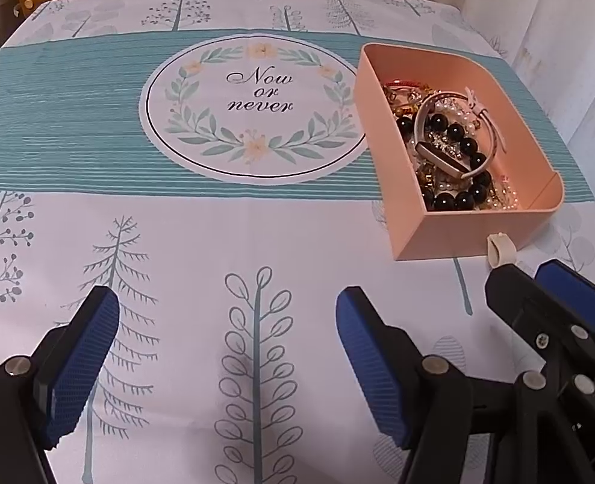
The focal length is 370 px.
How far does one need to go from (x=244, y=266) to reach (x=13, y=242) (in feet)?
0.51

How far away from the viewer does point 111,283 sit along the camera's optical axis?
0.634 feet

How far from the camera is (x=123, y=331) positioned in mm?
181

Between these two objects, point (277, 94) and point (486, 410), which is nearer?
point (486, 410)

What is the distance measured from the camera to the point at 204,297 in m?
0.20

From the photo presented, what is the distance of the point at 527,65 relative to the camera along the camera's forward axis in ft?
1.55

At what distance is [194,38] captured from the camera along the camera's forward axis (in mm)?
331

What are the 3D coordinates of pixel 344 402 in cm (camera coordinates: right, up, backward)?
(2.7, -8.3, -18.0)

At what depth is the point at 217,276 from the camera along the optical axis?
0.21 m

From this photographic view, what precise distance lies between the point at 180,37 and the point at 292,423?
0.37 meters

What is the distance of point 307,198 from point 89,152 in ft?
0.55

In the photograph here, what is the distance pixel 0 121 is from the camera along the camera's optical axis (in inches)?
9.64

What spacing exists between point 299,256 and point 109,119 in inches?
7.46

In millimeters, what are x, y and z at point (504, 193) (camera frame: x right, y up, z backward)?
(167, 32, -260)

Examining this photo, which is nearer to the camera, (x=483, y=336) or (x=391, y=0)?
(x=483, y=336)

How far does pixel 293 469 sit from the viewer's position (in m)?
0.16

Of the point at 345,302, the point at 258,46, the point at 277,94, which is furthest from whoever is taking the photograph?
the point at 258,46

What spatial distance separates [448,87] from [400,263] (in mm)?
198

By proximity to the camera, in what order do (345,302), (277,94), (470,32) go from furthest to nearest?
(470,32), (277,94), (345,302)

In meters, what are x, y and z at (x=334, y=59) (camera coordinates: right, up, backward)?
(0.042, 0.177, -0.333)

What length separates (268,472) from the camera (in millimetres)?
156

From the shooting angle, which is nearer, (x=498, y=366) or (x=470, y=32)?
(x=498, y=366)

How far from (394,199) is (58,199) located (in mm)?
224
